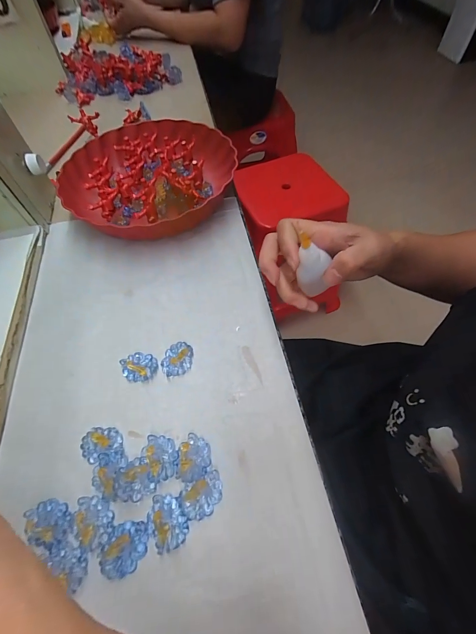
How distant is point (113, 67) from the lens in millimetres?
608

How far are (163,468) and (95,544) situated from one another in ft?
0.228

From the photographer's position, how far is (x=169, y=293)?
0.347m

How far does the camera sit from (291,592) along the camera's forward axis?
21.0 centimetres

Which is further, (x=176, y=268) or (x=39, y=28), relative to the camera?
(x=39, y=28)

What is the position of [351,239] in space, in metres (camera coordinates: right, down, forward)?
(0.094, -0.064, 0.244)

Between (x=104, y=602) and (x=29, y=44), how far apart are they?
2.968ft

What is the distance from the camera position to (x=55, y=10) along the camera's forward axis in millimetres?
763

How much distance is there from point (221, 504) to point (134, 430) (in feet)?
0.327

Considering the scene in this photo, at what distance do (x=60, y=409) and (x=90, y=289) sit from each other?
14.9 cm

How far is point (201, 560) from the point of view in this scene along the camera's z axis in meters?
0.219

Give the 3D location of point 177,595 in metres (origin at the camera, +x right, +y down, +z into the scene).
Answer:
(-0.043, 0.196, 0.208)

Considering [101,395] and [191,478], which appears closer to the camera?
[191,478]

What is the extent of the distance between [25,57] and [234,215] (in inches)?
24.17

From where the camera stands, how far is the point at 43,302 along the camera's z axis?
375 mm

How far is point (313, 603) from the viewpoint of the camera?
20.5 centimetres

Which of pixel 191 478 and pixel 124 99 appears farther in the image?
pixel 124 99

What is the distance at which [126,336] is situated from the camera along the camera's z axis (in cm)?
32.5

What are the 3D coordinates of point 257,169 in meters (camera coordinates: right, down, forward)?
(0.060, -0.445, 0.890)

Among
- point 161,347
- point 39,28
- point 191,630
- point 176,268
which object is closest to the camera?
point 191,630

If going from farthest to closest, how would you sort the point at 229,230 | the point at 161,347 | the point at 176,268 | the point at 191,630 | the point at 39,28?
the point at 39,28 → the point at 229,230 → the point at 176,268 → the point at 161,347 → the point at 191,630

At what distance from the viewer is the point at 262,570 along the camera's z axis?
217 millimetres
